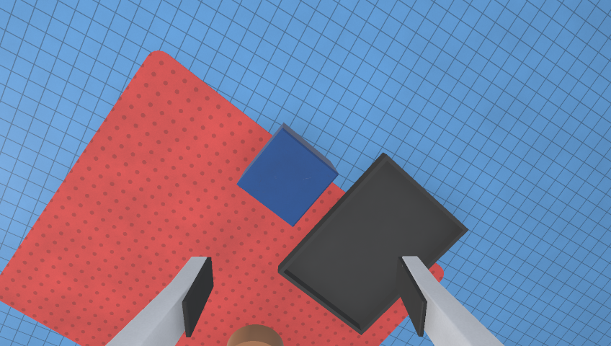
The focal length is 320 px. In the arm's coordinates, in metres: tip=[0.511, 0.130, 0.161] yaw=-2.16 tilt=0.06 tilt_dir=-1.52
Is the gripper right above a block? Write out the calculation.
Block: at (287, 175)
Where the gripper would land: (298, 208)
Error right in the picture ≈ -0.009 m
Error up in the picture ≈ 0.043 m
Picture right, in the arm's axes = (cos(yaw), sin(yaw)) = (cos(-2.16), sin(-2.16)) = (-0.556, -0.831)
Picture up, in the arm's axes = (-sin(yaw), cos(yaw)) = (0.831, -0.556)
Move = error right × picture right + error up × picture up = -0.009 × (-0.556, -0.831) + 0.043 × (0.831, -0.556) = (0.041, -0.016) m
New position = tip + move = (0.511, 0.130) + (0.041, -0.016) = (0.552, 0.114) m
Length of the move = √(0.041² + (-0.016)²) = 0.044 m
Lined up (within 0.02 m)? 0.044 ≥ 0.02, so no
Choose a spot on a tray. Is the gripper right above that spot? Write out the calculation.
Tray: at (370, 244)
Where the gripper would land: (298, 208)
Error right in the picture ≈ 0.067 m
Error up in the picture ≈ -0.036 m
Picture right, in the arm's axes = (cos(yaw), sin(yaw)) = (cos(-2.16), sin(-2.16)) = (-0.556, -0.831)
Picture up, in the arm's axes = (-sin(yaw), cos(yaw)) = (0.831, -0.556)
Move = error right × picture right + error up × picture up = 0.067 × (-0.556, -0.831) + (-0.036) × (0.831, -0.556) = (-0.067, -0.036) m
New position = tip + move = (0.511, 0.130) + (-0.067, -0.036) = (0.444, 0.094) m
Length of the move = √((-0.067)² + (-0.036)²) = 0.076 m
Lined up (within 0.02 m)? 0.076 ≥ 0.02, so no
